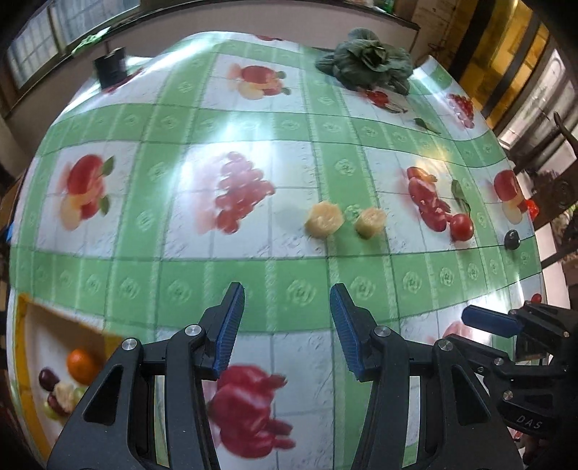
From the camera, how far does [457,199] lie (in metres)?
0.228

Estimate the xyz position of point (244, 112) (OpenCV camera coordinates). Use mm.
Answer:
(-54, -158, 250)

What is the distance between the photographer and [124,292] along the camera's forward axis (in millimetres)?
157

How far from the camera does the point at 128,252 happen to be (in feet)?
0.562

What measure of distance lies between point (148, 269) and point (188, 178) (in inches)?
3.84

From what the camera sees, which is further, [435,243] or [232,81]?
[232,81]

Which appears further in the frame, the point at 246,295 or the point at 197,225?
the point at 197,225

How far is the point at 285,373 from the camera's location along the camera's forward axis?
0.145 metres

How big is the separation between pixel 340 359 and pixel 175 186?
218 mm

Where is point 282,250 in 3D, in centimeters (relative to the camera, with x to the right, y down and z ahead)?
(-0.3, 1.2, 18.2)

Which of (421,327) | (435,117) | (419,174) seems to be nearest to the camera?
(421,327)

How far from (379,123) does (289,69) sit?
7.06 inches

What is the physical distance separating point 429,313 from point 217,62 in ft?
1.407

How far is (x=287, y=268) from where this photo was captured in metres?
0.177

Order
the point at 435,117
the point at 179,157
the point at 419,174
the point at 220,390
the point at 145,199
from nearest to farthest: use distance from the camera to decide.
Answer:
the point at 220,390, the point at 145,199, the point at 179,157, the point at 419,174, the point at 435,117

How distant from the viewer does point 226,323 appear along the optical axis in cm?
8.5

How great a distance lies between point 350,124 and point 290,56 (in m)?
0.203

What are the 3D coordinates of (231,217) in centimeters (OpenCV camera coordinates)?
(-4.8, -1.6, 19.1)

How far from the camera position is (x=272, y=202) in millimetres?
201

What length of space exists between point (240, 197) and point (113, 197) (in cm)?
14.4

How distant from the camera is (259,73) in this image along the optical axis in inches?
11.00

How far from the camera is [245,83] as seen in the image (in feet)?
0.875

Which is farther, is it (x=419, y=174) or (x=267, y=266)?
(x=419, y=174)
